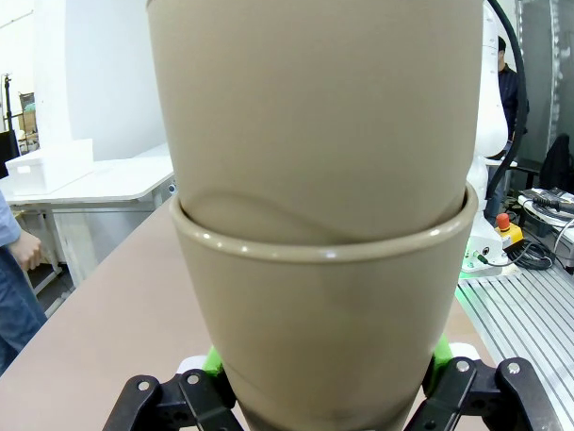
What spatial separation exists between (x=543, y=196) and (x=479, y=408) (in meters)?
1.218

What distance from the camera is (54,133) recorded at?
1648 millimetres

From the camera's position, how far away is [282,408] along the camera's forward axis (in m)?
0.086

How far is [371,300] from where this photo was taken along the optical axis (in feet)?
0.217

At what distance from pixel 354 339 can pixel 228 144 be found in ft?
0.159

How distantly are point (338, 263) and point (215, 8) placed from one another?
5.0cm

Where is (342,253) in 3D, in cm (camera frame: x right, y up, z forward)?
(1.0, -0.7, 6.2)

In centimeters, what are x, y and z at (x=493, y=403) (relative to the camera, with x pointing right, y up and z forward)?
(6.1, -5.6, 7.7)

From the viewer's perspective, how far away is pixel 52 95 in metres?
1.565

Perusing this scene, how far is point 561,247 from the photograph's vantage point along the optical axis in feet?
2.704

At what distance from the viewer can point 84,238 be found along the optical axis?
6.139 ft

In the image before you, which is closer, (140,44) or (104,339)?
(104,339)

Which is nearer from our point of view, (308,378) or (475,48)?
(475,48)

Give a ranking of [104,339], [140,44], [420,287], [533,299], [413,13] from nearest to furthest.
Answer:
[413,13]
[420,287]
[104,339]
[533,299]
[140,44]

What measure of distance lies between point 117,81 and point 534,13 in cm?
416.9

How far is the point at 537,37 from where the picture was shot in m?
2.613

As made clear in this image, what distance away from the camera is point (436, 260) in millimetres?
67

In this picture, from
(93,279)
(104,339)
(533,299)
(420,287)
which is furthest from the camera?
(533,299)

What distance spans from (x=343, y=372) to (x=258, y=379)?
0.023m

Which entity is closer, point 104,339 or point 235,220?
point 235,220

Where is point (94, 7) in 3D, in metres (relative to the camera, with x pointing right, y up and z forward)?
(-1.256, 1.354, 1.677)

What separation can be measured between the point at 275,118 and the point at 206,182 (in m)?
0.020

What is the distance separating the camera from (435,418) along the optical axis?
6.9 cm
